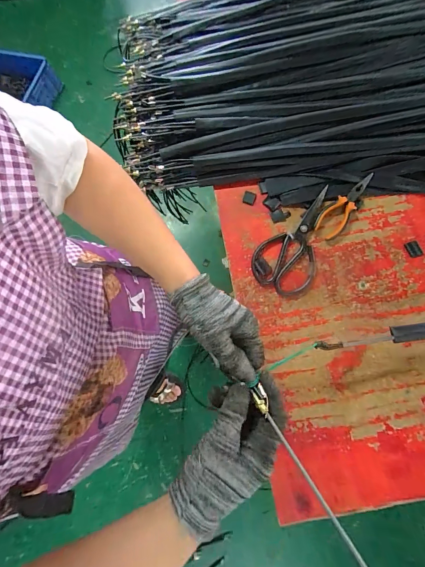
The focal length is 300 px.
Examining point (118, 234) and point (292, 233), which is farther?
point (292, 233)

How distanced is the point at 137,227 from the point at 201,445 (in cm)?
21.1

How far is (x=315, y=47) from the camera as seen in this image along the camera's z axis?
58.7 cm

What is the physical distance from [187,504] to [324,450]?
0.307 metres

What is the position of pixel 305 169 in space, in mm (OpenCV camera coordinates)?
(187, -233, 568)

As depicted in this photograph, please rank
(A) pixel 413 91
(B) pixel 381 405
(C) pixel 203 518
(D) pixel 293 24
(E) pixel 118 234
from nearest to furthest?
(C) pixel 203 518, (E) pixel 118 234, (B) pixel 381 405, (A) pixel 413 91, (D) pixel 293 24

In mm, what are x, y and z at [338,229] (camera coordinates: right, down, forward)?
(243, -108, 555)

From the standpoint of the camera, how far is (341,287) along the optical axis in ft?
1.765

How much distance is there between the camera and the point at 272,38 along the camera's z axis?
23.74 inches

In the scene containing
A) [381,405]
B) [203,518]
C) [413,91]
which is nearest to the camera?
[203,518]

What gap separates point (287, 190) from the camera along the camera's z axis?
1.872ft

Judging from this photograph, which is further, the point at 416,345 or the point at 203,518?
the point at 416,345

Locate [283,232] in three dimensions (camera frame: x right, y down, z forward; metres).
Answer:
(0.139, -0.104, 0.564)

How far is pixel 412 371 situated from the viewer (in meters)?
0.502

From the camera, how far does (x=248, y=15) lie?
641 mm

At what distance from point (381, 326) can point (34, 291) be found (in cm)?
51.1

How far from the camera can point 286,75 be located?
1.905ft

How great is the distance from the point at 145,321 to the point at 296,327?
0.261m

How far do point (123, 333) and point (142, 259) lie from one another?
6.17 inches

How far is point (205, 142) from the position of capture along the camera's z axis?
57.3cm

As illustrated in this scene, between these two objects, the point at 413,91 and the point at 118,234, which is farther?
the point at 413,91

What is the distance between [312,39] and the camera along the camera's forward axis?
59.7cm

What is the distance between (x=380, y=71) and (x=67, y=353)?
2.546ft
